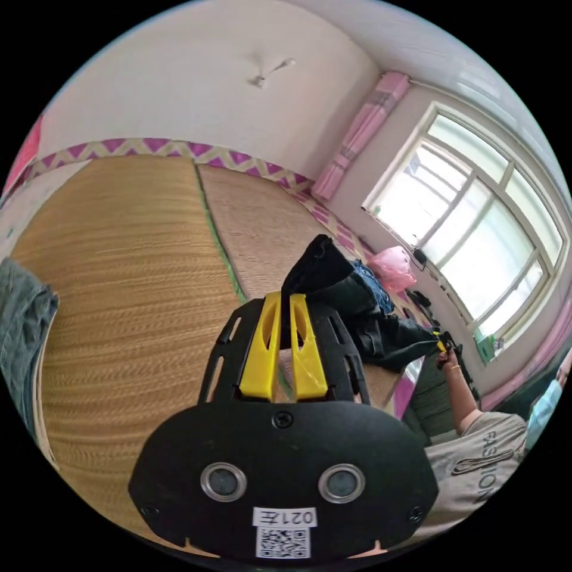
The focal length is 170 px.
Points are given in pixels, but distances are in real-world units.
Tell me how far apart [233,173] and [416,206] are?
66.96 inches

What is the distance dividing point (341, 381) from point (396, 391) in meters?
0.604

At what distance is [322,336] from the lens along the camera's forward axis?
3.35 inches

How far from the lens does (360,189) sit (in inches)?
57.79

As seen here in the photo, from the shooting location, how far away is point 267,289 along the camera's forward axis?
464 mm

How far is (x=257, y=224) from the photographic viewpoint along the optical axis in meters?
0.708

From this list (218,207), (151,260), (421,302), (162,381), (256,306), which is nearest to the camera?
(256,306)

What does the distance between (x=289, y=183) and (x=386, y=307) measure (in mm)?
1653

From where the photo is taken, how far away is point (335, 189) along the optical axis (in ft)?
5.390

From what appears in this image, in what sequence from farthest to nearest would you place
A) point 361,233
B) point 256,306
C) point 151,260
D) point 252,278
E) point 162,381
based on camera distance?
point 361,233, point 252,278, point 151,260, point 162,381, point 256,306

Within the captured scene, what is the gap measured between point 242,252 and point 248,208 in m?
0.404

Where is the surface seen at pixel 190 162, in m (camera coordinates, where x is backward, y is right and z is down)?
(-0.967, -0.763, -1.004)

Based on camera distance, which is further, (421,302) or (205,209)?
(421,302)

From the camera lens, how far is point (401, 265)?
959 mm

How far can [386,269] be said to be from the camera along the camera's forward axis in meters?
0.968

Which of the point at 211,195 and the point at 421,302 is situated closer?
the point at 211,195

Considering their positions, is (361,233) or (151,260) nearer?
(151,260)

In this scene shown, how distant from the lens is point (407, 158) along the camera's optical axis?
1.110m

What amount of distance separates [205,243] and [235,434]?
514 millimetres

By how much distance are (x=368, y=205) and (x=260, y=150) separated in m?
1.194

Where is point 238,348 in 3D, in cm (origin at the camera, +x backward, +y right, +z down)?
(-7.8, -2.5, 2.8)

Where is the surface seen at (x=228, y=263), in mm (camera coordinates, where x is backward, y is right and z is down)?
(-455, -168, -75)

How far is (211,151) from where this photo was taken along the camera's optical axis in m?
1.036
